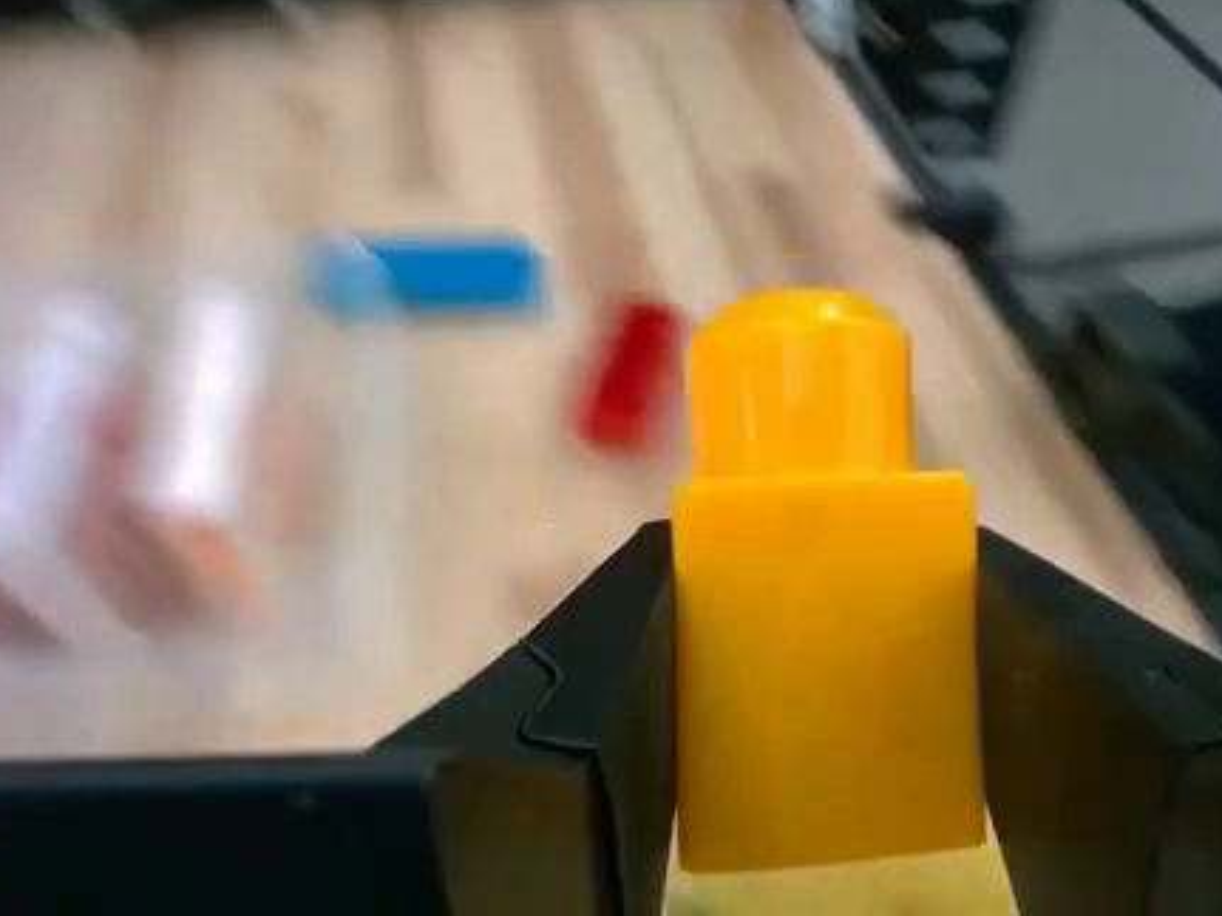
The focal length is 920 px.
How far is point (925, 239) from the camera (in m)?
0.45
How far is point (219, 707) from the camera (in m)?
0.29
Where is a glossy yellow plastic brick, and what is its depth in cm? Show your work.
Pixel: (829, 769)
Edges: (815, 289), (832, 859)
Size in the image = √((832 − 815)² + (859 − 289)²) = 570 px
Real size ≈ 5.8 cm
Distance from the camera = focal length × real size ÷ size in the image = 920 × 5.8 ÷ 570 = 9.4 cm
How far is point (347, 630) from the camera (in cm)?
30.6
